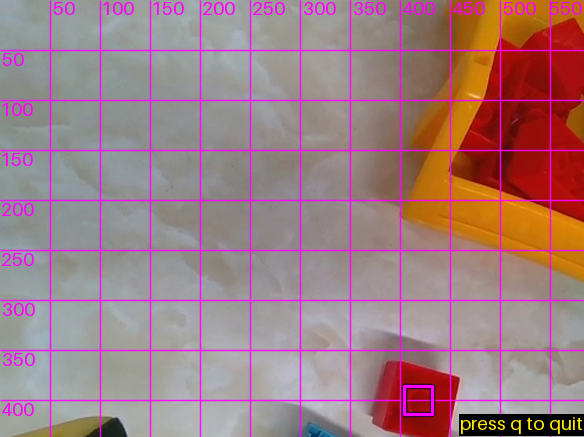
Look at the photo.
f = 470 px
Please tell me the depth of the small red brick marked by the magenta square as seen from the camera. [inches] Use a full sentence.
From the viewpoint of this photo, the small red brick marked by the magenta square is 8.5 inches away.

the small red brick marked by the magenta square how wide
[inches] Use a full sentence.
The span of the small red brick marked by the magenta square from edge to edge is 1.5 inches.

